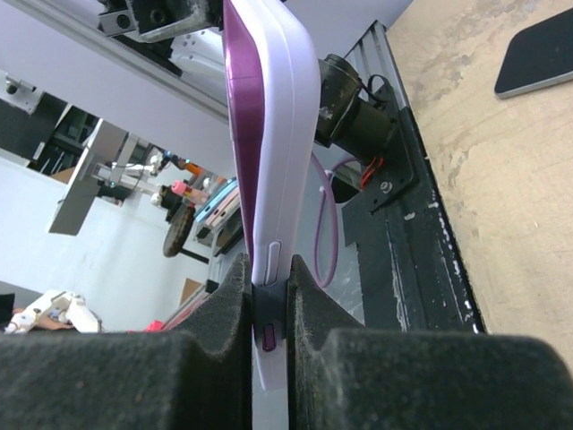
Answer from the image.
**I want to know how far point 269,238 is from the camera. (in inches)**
3.8 inches

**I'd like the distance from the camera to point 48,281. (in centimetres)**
238.9 centimetres

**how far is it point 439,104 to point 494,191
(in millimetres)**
153 millimetres

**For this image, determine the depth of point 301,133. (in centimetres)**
8.2 centimetres

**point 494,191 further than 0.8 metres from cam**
no

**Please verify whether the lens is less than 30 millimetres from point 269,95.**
no

